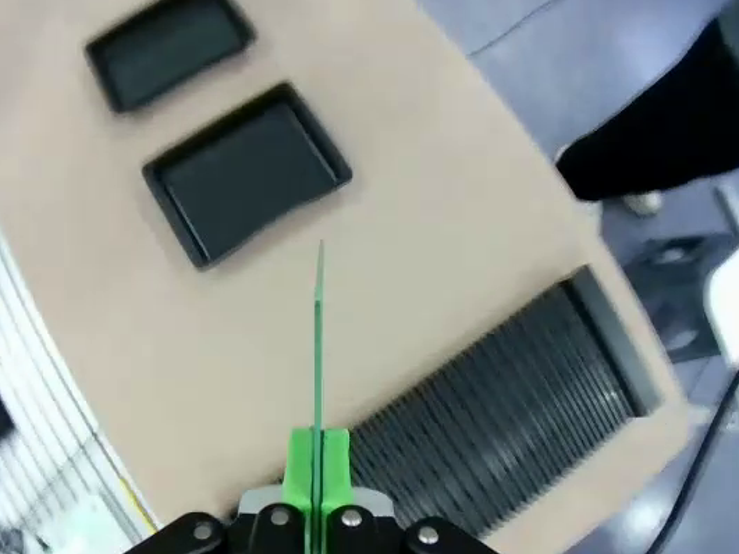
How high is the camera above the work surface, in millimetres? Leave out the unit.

517

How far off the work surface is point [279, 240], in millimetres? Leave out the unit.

0

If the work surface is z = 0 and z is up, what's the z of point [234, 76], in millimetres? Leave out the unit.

0

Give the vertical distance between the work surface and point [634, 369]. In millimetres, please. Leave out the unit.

47

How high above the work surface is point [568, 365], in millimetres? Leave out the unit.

23

